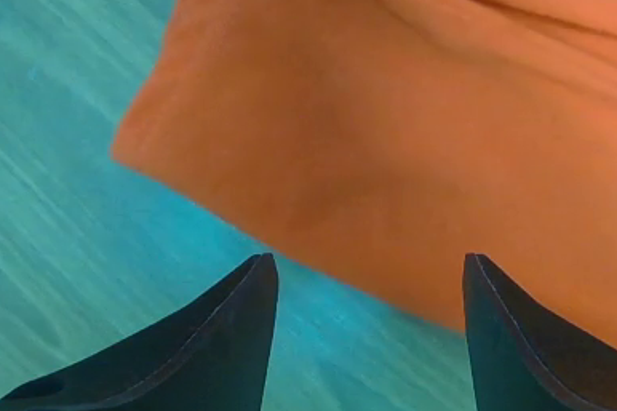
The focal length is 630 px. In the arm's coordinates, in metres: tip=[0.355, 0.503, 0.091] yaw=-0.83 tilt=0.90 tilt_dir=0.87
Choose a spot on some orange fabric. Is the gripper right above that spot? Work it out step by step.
Orange fabric: pixel (577, 42)
Where the gripper would land: (408, 245)
Error right in the picture ≈ 0.059 m
Error up in the picture ≈ 0.067 m
Picture right, in the arm's axes = (cos(yaw), sin(yaw)) = (cos(-0.83), sin(-0.83)) = (0.675, -0.738)
Picture up, in the arm's axes = (-sin(yaw), cos(yaw)) = (0.738, 0.675)
Move = error right * picture right + error up * picture up = 0.059 * (0.675, -0.738) + 0.067 * (0.738, 0.675) = (0.089, 0.002) m
New position = tip + move = (0.355, 0.503) + (0.089, 0.002) = (0.444, 0.505) m
Distance to move = sqrt(0.089^2 + 0.002^2) = 0.089 m
Lined up (within 0.02 m)? 0.089 >= 0.02, so no
